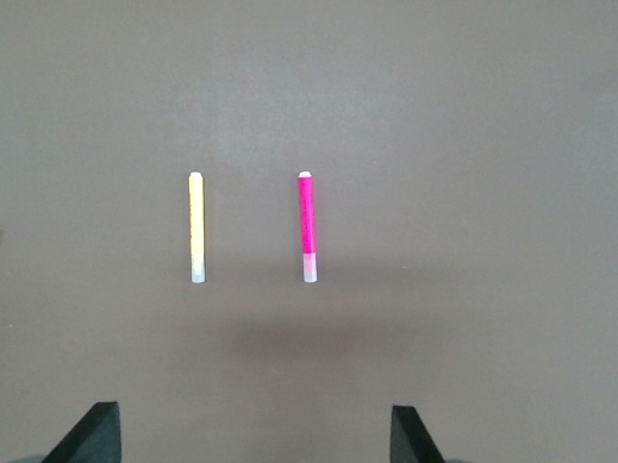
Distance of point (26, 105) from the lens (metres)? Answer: 0.535
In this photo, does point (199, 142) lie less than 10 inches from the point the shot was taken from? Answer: No
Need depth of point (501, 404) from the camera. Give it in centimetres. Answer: 59.5
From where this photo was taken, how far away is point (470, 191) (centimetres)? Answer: 56.6
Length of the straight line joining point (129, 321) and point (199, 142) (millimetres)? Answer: 241
